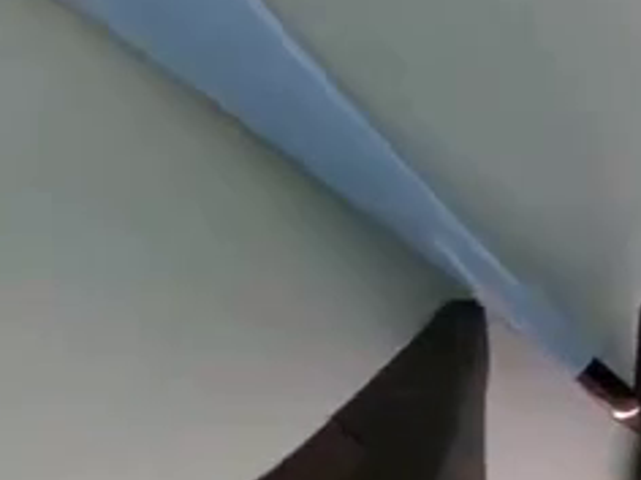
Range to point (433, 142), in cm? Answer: 9.1
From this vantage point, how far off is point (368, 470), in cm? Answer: 6.6
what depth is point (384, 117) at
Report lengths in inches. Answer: 3.5
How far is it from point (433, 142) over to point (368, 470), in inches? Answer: 1.5
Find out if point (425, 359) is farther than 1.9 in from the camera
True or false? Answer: true
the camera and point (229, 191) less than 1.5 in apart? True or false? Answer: false
